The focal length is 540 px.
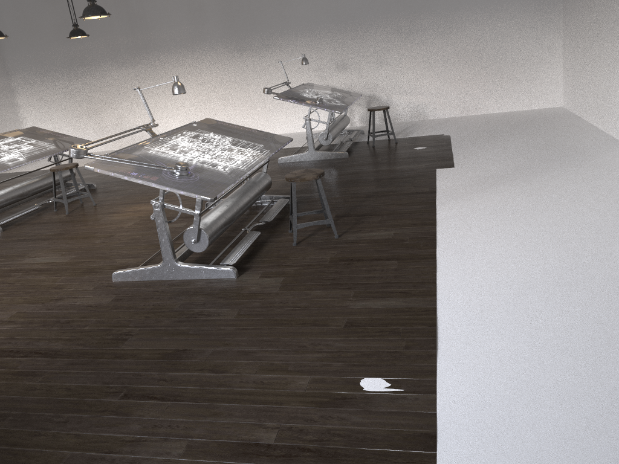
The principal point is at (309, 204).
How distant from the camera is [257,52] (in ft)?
31.5

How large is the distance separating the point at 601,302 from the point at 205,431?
207 cm

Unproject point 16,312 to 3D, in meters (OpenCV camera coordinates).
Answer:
(-1.99, 0.74, 3.63)

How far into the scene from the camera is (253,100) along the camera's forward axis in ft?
32.5

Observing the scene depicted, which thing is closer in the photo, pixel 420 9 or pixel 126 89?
pixel 420 9

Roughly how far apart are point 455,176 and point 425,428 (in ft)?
12.5

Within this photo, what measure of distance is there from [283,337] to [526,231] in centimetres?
202

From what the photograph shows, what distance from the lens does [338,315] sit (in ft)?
9.86

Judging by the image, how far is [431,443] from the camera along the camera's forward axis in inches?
78.1

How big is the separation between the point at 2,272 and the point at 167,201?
1975 millimetres

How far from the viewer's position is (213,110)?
10.1 metres

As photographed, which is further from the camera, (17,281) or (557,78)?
(557,78)

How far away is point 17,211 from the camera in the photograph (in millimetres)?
6606

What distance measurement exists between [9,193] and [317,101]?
3863 mm

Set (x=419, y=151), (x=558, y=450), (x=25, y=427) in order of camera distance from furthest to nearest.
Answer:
(x=419, y=151)
(x=25, y=427)
(x=558, y=450)

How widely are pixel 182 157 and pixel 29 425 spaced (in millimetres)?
2145

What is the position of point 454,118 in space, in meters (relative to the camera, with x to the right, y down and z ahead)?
(2.45, -1.44, 9.02)

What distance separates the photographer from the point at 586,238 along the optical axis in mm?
3572

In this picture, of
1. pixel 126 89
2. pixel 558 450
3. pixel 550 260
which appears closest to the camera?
pixel 558 450

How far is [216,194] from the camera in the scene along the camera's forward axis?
3.47 meters

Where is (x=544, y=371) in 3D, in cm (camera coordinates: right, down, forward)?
(101, 72, 230)

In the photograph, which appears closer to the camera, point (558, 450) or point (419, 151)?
point (558, 450)

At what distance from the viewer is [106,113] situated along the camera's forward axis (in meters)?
10.6
